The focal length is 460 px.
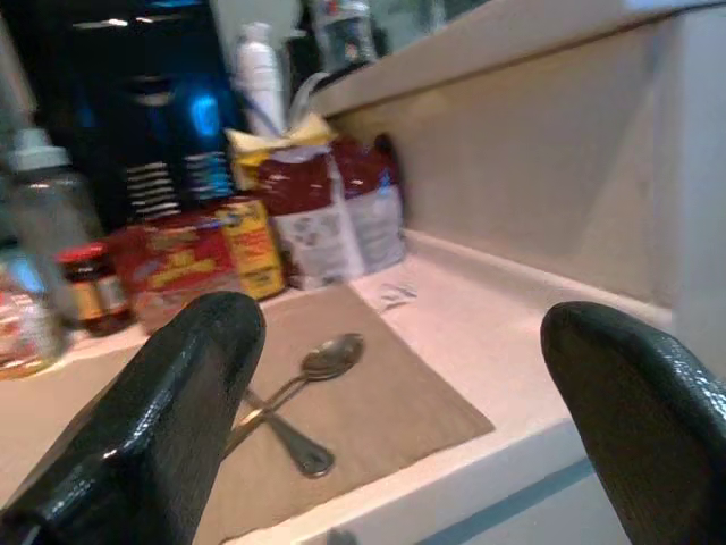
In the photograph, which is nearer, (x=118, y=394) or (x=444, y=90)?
(x=118, y=394)

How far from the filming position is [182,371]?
0.068 meters

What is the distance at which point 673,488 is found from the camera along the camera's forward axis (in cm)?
6.5

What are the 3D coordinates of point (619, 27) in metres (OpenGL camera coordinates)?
(0.139, 0.137, -0.250)

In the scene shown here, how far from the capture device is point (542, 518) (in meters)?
0.301

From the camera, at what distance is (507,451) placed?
26.6cm

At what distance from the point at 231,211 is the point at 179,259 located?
0.260 ft

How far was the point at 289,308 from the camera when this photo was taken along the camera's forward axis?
1.713 ft

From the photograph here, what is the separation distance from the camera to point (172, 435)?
2.49 inches

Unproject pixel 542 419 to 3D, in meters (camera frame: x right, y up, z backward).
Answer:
(0.107, -0.087, -0.280)

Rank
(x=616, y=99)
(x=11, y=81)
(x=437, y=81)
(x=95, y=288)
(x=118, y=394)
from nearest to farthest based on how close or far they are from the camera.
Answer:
(x=118, y=394), (x=616, y=99), (x=437, y=81), (x=95, y=288), (x=11, y=81)

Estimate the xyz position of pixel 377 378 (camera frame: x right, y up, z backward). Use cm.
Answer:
(0.8, -7.9, -35.4)

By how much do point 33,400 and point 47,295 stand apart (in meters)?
0.185

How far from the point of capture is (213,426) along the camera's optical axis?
0.078 metres

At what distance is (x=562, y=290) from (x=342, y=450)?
215 millimetres

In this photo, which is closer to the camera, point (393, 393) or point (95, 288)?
point (393, 393)

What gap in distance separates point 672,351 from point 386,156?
0.529 m

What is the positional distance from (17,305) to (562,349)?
1.863 ft

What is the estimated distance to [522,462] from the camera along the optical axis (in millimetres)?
272

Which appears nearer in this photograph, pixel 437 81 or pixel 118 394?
pixel 118 394

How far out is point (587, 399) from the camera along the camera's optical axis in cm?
8.6

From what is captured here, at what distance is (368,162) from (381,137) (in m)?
0.051

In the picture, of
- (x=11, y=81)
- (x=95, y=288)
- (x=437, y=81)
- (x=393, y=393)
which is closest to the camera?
(x=393, y=393)
